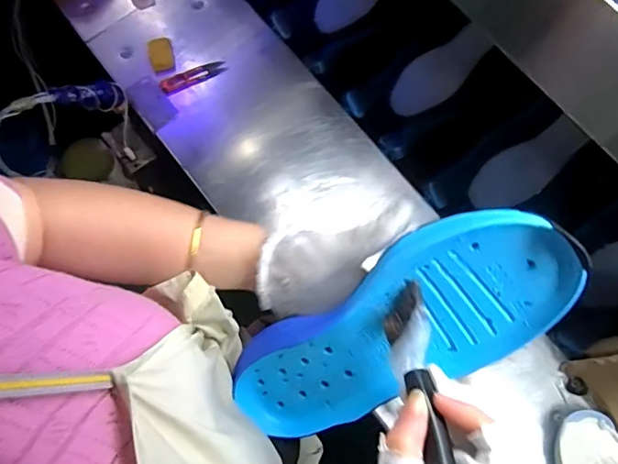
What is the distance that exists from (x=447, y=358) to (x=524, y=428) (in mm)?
374

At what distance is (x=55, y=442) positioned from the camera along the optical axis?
0.218 meters

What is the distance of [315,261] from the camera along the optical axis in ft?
1.171

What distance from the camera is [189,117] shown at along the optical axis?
77.6cm

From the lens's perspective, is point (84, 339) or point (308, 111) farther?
point (308, 111)

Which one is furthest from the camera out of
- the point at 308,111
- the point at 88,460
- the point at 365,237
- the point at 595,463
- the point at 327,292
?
the point at 308,111

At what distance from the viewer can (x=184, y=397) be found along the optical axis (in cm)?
27.8

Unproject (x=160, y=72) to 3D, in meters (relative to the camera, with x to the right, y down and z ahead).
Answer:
(-0.227, -0.242, 0.782)

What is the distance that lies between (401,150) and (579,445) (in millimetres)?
458

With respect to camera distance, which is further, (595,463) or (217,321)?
(595,463)

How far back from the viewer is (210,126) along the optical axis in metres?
0.771

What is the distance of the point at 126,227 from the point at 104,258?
0.088ft

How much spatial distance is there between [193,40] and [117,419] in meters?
0.683

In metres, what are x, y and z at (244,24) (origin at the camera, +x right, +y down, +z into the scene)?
(-0.104, -0.334, 0.827)

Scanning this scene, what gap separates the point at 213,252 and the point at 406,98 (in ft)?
1.740

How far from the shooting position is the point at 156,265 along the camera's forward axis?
38.3 centimetres

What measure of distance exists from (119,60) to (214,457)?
687 millimetres

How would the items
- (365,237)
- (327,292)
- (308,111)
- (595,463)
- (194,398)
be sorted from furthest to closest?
(308,111)
(595,463)
(327,292)
(365,237)
(194,398)

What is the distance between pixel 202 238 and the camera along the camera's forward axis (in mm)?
393

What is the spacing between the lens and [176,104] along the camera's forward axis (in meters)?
0.778

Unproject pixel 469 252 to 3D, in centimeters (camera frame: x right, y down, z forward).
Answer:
(9.5, 1.2, 30.6)

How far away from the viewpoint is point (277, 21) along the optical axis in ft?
2.864
